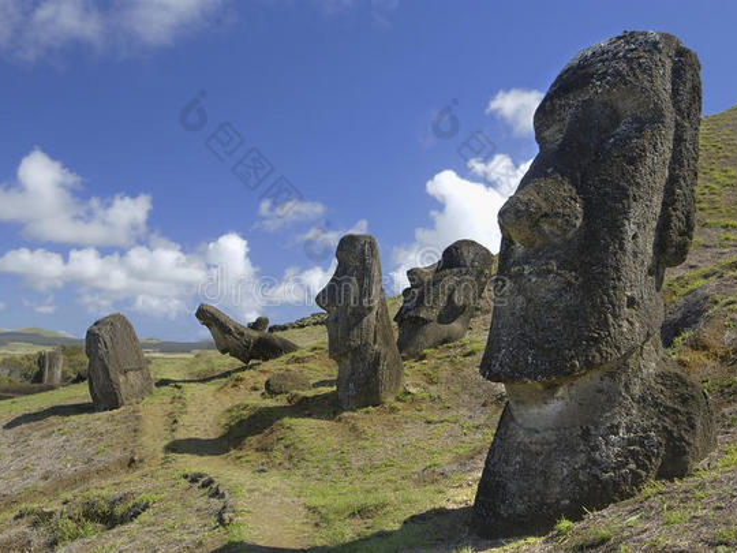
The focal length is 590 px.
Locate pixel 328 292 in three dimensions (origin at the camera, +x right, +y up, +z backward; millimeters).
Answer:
(-1091, -446, -15785)

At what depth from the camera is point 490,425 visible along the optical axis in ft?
41.8

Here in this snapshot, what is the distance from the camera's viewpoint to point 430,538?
6504 millimetres

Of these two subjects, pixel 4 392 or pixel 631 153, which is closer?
pixel 631 153

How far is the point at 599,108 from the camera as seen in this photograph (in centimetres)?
623

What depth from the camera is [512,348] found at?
19.0 ft

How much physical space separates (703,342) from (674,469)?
5641 millimetres

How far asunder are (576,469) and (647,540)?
56.3 inches

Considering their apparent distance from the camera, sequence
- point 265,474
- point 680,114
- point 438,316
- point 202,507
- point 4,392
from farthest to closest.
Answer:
1. point 4,392
2. point 438,316
3. point 265,474
4. point 202,507
5. point 680,114

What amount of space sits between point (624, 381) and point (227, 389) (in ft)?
55.7

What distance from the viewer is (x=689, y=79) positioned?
6.54 metres

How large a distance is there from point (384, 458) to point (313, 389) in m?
6.46

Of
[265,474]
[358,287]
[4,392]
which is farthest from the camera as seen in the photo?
[4,392]

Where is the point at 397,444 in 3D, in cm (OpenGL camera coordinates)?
(63, -361, -1258)

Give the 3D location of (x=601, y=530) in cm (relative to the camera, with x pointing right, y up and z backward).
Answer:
(181, -198, -458)

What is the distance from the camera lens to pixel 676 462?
563 cm

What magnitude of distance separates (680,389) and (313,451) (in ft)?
27.9

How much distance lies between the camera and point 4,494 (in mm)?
13997

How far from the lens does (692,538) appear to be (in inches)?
154

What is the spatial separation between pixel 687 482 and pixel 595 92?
3.94m

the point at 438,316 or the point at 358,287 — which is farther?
the point at 438,316

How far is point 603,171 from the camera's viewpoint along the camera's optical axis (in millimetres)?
5904

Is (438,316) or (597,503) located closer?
(597,503)
